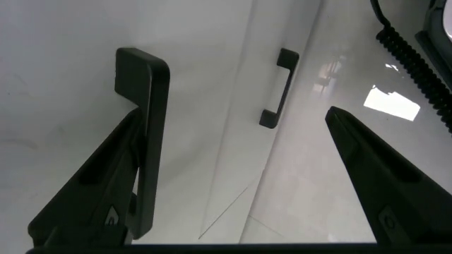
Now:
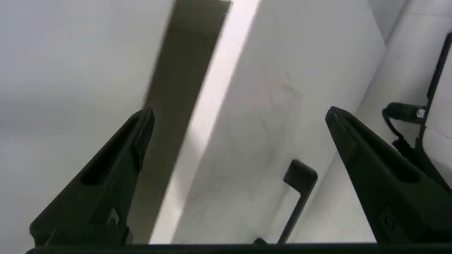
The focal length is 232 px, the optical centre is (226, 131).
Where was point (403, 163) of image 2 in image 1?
on the gripper
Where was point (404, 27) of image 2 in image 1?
out of view
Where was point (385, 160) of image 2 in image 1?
on the gripper
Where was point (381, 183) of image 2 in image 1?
on the gripper
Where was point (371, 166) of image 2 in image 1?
on the gripper
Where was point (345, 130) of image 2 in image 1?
on the gripper
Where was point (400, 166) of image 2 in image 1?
on the gripper
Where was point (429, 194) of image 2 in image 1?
on the gripper
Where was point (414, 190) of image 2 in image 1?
on the gripper
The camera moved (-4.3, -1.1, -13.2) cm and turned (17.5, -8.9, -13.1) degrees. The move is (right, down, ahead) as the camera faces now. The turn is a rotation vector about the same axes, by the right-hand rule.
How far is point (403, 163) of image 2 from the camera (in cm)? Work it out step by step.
Match in image 1: it moves with the camera, so can't triangulate
Depth by eye ≈ 8.4 cm
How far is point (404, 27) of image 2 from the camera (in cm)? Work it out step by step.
Match in image 1: out of view, so can't triangulate
Depth by eye ≈ 42.1 cm
